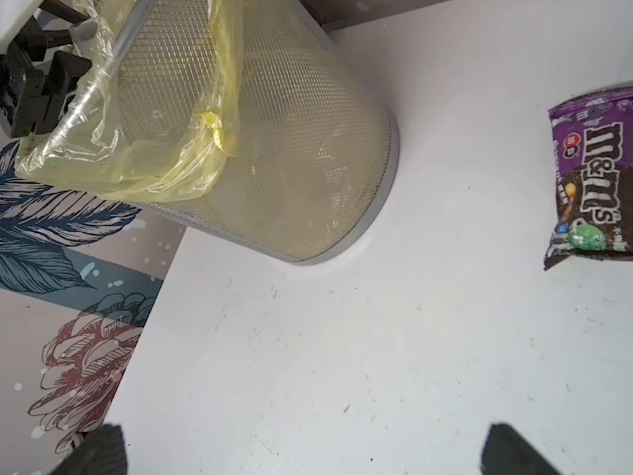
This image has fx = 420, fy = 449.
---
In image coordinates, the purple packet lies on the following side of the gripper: right.
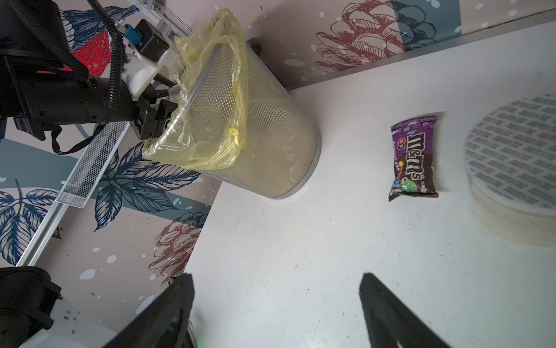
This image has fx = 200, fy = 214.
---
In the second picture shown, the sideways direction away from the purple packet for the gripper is left.
